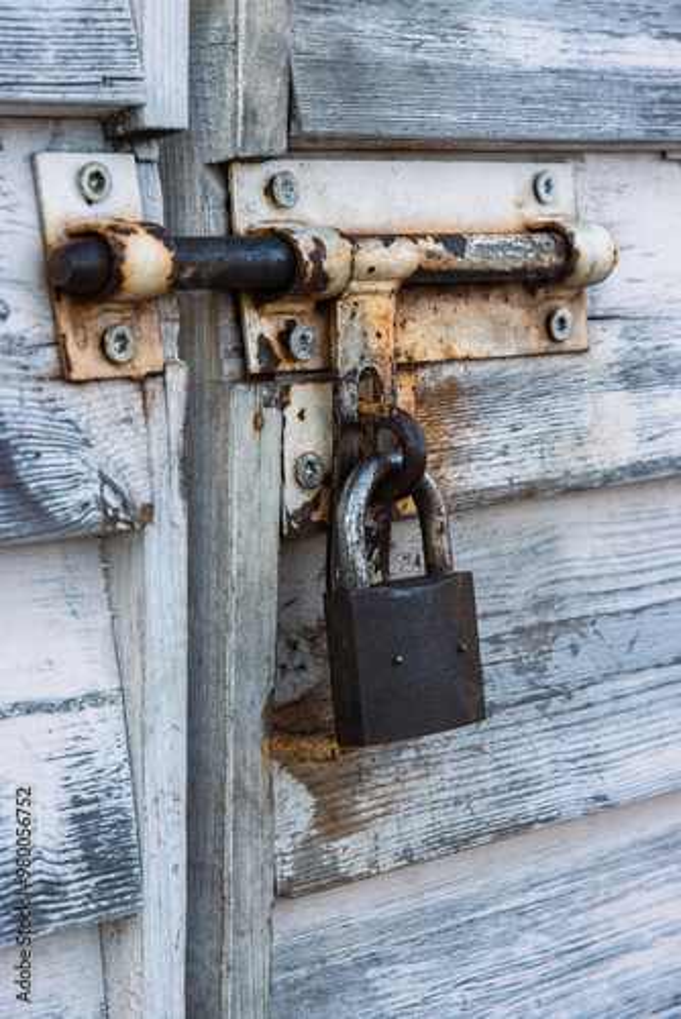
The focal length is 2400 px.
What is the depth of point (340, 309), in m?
0.849
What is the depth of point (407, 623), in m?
0.826
